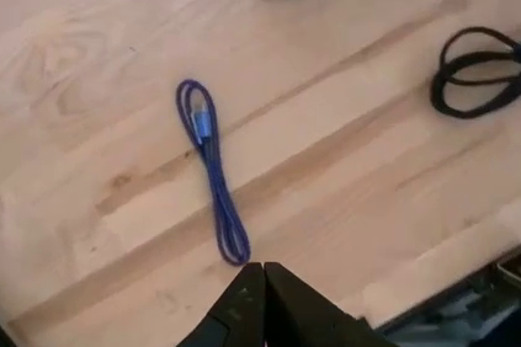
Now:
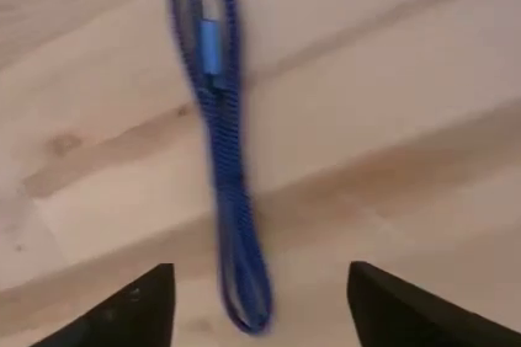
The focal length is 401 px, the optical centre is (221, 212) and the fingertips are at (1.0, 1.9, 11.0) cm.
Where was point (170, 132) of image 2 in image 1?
[180, 166]
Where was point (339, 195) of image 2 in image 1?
[271, 184]
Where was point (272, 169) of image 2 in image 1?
[237, 177]
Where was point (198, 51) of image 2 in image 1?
[196, 125]
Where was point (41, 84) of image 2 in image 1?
[104, 150]
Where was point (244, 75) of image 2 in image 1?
[219, 134]
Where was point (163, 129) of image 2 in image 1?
[176, 165]
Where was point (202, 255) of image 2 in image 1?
[206, 229]
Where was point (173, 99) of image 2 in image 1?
[182, 148]
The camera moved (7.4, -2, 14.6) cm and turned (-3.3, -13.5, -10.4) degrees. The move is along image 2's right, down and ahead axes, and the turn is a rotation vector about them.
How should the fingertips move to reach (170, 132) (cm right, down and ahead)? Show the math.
Match in image 1: (180, 166)
Lens distortion: small
Corrected for the turn = (180, 166) rotated by (3.3, 13.5, 10.4) degrees = (286, 144)
Disparity in x = 286 - 170 = 116 px
Pixels from centre = 286 - 221 = 65 px
Depth = (focal length * move right - pixels from centre * move ahead) / disparity = (401 * 7.4 - 65 * 14.6) / 116 = (2967.4 - 949) / 116 = 2018.4 / 116 = 17.4 cm
Right of the camera = (x - centre x) * depth / focal length = (170 - 221) * 17.4 / 401 = -2.2 cm
Down from the camera = (y - centre y) * depth / focal length = (132 - 212) * 17.4 / 401 = -3.5 cm
Offset = (right, down, depth) - fingertips = (-2.2, -3.5, 17.4) - (1.0, 1.9, 11.0) = (-3.2, -5.4, 6.4) cm
Between the fingers? no
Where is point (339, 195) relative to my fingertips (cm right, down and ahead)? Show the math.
Match in image 1: (271, 184)
Lens distortion: small
Corrected for the turn = (271, 184) rotated by (3.3, 13.5, 10.4) degrees = (379, 177)
Disparity in x = 379 - 339 = 40 px
Pixels from centre = 379 - 221 = 158 px
Depth = (focal length * move right - pixels from centre * move ahead) / disparity = (401 * 7.4 - 158 * 14.6) / 40 = (2967.4 - 2306.8) / 40 = 660.6 / 40 = 16.5 cm
Right of the camera = (x - centre x) * depth / focal length = (339 - 221) * 16.5 / 401 = 4.9 cm
Down from the camera = (y - centre y) * depth / focal length = (195 - 212) * 16.5 / 401 = -0.7 cm
Offset = (right, down, depth) - fingertips = (4.9, -0.7, 16.5) - (1.0, 1.9, 11.0) = (3.9, -2.6, 5.5) cm
Between the fingers? no
